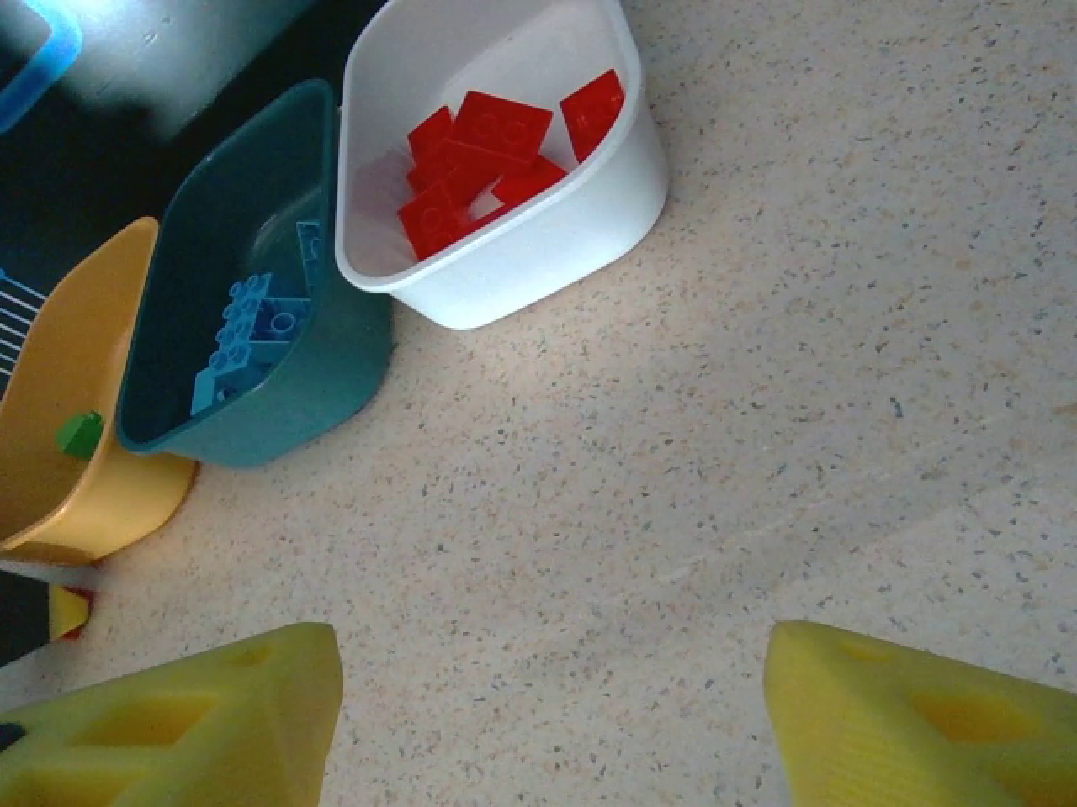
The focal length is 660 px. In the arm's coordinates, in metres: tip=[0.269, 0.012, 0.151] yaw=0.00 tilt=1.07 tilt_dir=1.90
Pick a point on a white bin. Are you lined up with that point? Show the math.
White bin: at (529, 51)
Spot straight below the gripper: (788, 720)
Offset right in the image ≈ -0.083 m
Offset up in the image ≈ 0.386 m
Image right, in the arm's axes = (cos(yaw), sin(yaw)) = (cos(0.00), sin(0.00)) = (1.000, 0.000)
Image up, in the arm's axes = (-sin(yaw), cos(yaw)) = (0.000, 1.000)
Move = offset right * image right + offset up * image up = -0.083 * (1.000, 0.000) + 0.386 * (0.000, 1.000) = (-0.083, 0.386) m
Goal = tip + move = (0.269, 0.012) + (-0.083, 0.386) = (0.186, 0.398) m
Length of the move = sqrt((-0.083)^2 + 0.386^2) = 0.395 m
Lined up (within 0.02 m)? 0.395 >= 0.02, so no
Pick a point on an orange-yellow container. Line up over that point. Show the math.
Orange-yellow container: at (69, 511)
Spot straight below the gripper: (788, 720)
Offset right in the image ≈ -0.345 m
Offset up in the image ≈ 0.113 m
Image right, in the arm's axes = (cos(yaw), sin(yaw)) = (cos(0.00), sin(0.00)) = (1.000, 0.000)
Image up, in the arm's axes = (-sin(yaw), cos(yaw)) = (0.000, 1.000)
Move = offset right * image right + offset up * image up = -0.345 * (1.000, 0.000) + 0.113 * (0.000, 1.000) = (-0.345, 0.113) m
Goal = tip + move = (0.269, 0.012) + (-0.345, 0.113) = (-0.076, 0.125) m
Length of the move = sqrt((-0.345)^2 + 0.113^2) = 0.363 m
Lined up already (within 0.02 m)? 0.363 >= 0.02, so no
